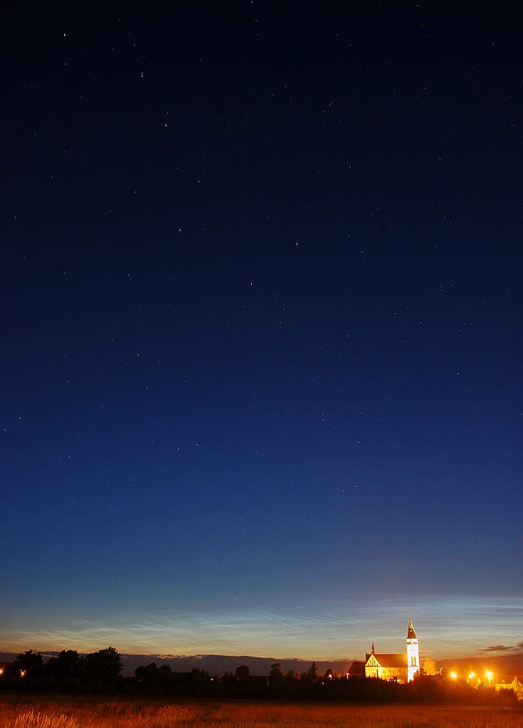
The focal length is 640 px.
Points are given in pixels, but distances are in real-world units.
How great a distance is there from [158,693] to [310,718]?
40.9 m

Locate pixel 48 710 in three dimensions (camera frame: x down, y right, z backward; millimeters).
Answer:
(18112, -11075, -33085)

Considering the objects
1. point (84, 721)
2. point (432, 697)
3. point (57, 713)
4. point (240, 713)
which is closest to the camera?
point (84, 721)

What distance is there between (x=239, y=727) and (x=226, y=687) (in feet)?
176

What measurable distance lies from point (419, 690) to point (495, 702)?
9084 mm

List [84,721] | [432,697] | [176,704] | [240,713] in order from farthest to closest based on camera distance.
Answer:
1. [432,697]
2. [176,704]
3. [240,713]
4. [84,721]

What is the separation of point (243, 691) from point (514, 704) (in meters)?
27.9

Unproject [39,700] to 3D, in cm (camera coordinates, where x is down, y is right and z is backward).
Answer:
(2525, -1665, -4757)

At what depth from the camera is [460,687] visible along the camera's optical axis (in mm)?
78468

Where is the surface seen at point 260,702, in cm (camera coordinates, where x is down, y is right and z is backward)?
(3058, -12, -5720)

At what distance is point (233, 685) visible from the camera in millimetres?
77370

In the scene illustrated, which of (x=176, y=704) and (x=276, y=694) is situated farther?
(x=276, y=694)

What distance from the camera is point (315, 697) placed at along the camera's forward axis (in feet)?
223

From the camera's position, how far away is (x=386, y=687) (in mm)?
71470

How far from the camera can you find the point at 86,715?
30.7 metres

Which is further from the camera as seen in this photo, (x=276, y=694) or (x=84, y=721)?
(x=276, y=694)

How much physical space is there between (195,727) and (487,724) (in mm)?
15391

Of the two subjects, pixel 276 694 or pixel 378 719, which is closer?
pixel 378 719

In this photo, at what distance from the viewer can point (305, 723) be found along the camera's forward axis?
97.7ft

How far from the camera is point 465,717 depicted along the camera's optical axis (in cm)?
3732

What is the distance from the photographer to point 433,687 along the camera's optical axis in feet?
235

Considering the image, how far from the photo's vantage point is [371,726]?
2801cm

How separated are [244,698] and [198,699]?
7474mm
